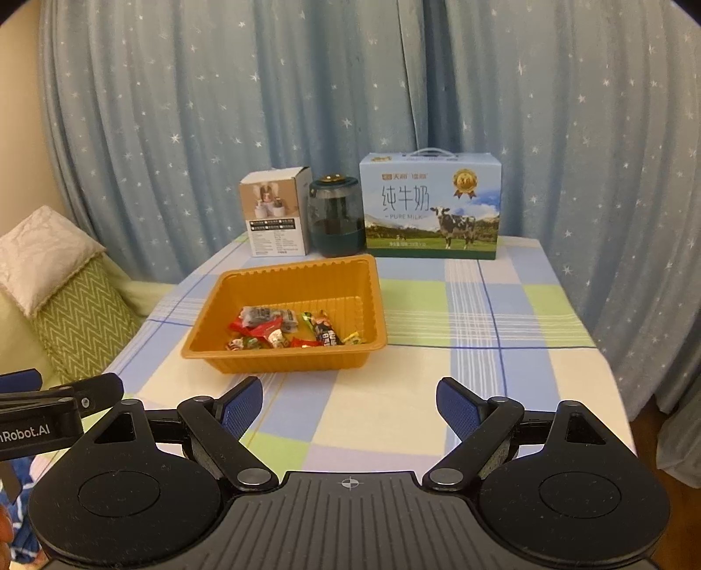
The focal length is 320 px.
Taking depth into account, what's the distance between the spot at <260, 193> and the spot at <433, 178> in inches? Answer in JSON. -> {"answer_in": 14}
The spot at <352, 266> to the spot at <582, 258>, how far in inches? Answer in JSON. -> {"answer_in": 27}
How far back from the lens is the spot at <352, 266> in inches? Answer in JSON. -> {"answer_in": 21}
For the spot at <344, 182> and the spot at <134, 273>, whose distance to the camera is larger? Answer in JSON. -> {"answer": "spot at <134, 273>"}
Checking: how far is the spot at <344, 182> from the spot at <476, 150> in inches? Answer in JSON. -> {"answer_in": 13}
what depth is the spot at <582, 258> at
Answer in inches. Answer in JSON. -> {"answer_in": 30}
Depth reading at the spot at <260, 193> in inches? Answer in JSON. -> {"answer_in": 26}
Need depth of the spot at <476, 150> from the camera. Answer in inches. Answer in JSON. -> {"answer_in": 27}
